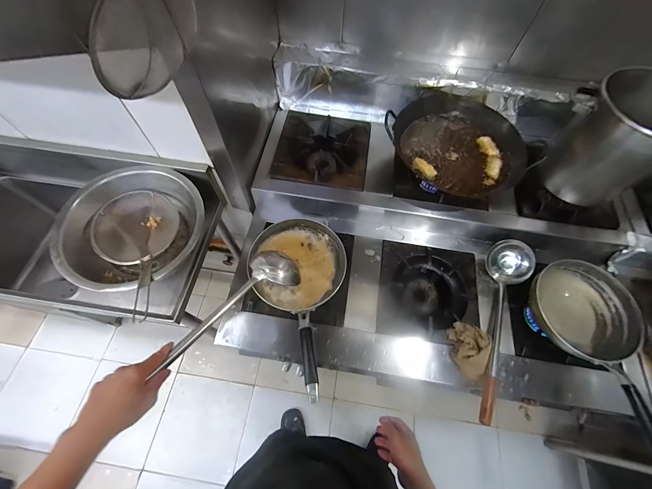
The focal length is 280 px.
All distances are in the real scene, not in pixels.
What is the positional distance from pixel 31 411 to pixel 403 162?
1.929 meters

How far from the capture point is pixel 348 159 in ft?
2.955

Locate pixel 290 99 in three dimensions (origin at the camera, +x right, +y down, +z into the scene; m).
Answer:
(-0.128, -0.523, 1.014)

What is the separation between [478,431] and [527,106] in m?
1.409

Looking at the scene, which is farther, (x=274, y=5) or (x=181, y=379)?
(x=181, y=379)

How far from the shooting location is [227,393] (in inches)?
51.61

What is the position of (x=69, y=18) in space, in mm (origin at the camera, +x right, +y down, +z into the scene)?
(-282, -249, 309)

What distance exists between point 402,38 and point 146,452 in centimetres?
202.9

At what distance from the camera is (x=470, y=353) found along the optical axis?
0.740 metres

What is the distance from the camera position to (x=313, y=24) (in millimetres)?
901

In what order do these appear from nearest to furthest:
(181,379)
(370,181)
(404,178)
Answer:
1. (404,178)
2. (370,181)
3. (181,379)

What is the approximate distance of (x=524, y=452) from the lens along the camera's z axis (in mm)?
1255

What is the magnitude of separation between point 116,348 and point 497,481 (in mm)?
1890

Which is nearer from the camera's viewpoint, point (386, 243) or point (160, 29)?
point (160, 29)

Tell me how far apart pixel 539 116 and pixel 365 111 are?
1.903 ft

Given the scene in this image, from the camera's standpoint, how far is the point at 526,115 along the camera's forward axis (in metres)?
0.963

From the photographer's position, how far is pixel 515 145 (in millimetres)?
836

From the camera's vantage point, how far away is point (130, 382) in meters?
0.450

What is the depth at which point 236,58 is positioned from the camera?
0.922 metres

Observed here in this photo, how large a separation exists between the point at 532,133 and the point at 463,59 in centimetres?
35.7

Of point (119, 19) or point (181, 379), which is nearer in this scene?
point (119, 19)

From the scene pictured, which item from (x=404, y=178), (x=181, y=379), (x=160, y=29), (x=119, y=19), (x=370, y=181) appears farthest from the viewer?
(x=181, y=379)

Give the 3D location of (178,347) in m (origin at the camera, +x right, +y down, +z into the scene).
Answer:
(-0.288, 0.201, 0.548)
